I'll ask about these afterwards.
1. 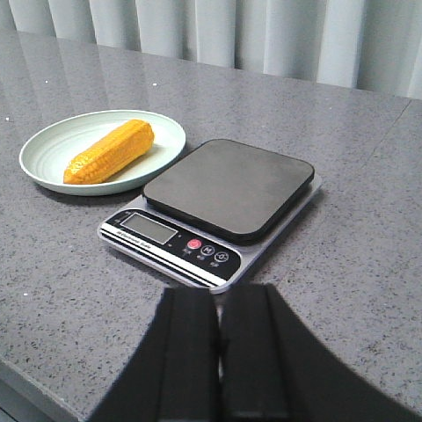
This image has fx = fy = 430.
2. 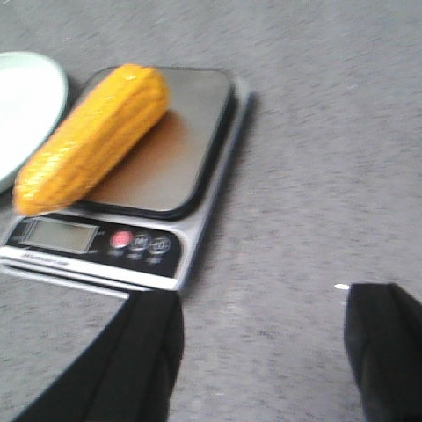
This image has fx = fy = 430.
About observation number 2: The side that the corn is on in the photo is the left.
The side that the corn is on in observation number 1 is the left.
